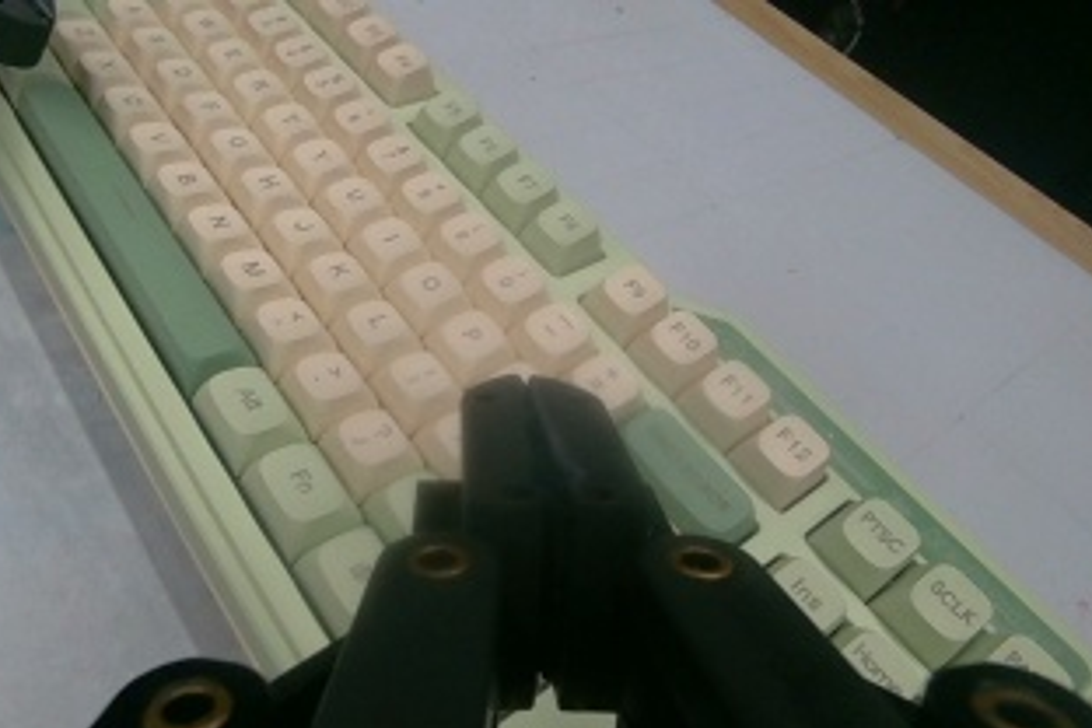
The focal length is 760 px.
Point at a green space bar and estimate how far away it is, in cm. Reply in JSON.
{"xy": [194, 337], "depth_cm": 17.2}
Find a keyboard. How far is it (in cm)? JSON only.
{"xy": [320, 257], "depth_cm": 19.4}
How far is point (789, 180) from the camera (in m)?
0.331
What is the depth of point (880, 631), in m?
0.162
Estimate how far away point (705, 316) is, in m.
0.212
